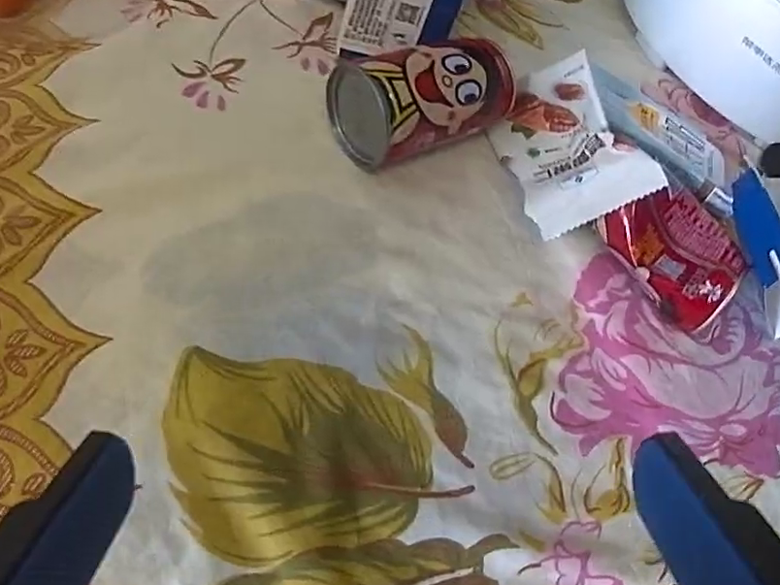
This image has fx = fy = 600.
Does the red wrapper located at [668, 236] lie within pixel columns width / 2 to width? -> Yes.
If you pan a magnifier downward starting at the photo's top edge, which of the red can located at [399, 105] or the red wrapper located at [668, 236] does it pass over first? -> The red can.
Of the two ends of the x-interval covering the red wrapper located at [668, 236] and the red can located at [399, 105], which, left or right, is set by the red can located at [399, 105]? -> Left.
